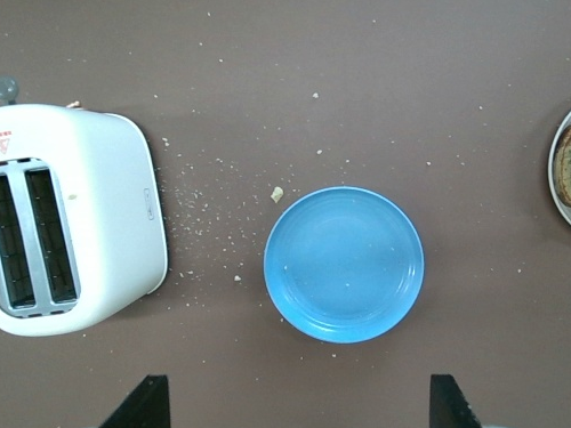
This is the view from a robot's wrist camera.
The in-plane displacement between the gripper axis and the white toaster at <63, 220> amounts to 9 inches left and 1 inch up.
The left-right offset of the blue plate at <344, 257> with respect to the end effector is 1 inch right.
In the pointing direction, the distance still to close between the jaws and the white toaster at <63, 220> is 10 inches.
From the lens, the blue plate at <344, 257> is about 22 inches away.
